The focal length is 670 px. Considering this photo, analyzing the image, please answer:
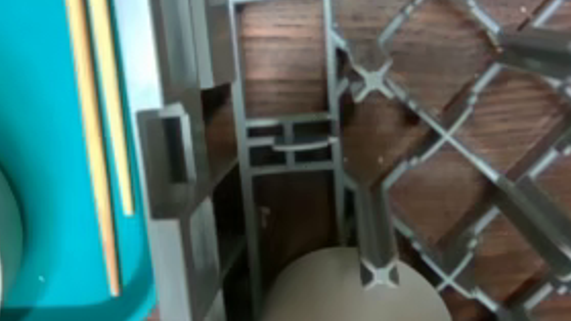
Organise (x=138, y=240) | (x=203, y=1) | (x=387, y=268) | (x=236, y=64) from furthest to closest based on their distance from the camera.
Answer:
1. (x=138, y=240)
2. (x=236, y=64)
3. (x=203, y=1)
4. (x=387, y=268)

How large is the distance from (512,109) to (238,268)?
4.74 inches

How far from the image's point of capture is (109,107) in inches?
10.49

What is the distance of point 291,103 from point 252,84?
0.017 m

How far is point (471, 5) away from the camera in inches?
9.14

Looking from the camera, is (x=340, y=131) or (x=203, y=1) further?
(x=340, y=131)

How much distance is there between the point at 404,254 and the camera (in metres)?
0.264

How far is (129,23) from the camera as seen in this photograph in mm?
165

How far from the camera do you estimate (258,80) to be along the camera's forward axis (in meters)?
0.263

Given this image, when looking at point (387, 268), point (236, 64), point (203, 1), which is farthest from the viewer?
point (236, 64)

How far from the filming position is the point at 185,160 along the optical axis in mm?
193

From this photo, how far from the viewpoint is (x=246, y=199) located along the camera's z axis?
0.257m

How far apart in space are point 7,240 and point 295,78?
0.426 feet

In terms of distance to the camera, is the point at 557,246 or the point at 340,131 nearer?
the point at 557,246

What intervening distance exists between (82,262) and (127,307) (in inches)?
1.18

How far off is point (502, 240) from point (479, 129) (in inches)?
1.82

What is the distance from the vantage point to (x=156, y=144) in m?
0.178

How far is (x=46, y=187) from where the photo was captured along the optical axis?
0.919 feet

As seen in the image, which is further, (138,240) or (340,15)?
(138,240)

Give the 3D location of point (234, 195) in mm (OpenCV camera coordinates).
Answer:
(-20, 14, 257)

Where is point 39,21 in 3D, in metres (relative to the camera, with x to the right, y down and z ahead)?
(-0.098, -0.055, 0.266)

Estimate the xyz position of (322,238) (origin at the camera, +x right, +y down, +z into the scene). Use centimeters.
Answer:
(1.5, 3.2, 27.3)
